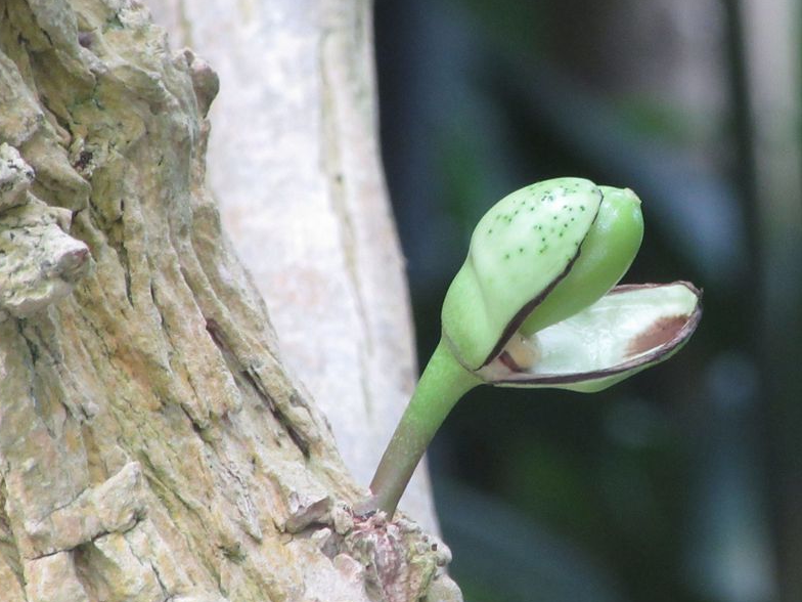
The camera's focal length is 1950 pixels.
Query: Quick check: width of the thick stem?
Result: ~0.4 cm
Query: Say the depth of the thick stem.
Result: ~19.9 cm
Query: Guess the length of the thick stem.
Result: ~1.8 cm
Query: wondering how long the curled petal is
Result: ~2.3 cm
